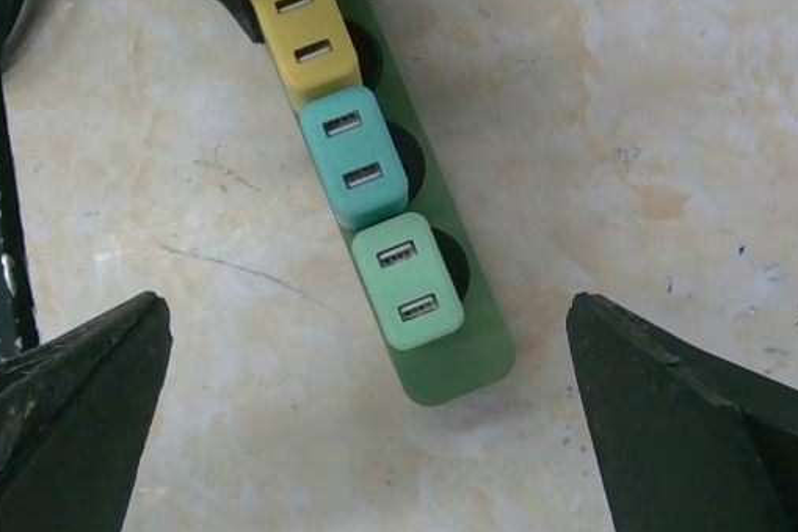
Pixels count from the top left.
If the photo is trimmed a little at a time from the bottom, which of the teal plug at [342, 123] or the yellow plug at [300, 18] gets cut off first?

the teal plug

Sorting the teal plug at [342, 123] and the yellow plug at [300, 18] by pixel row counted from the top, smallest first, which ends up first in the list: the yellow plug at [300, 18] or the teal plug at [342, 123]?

the yellow plug

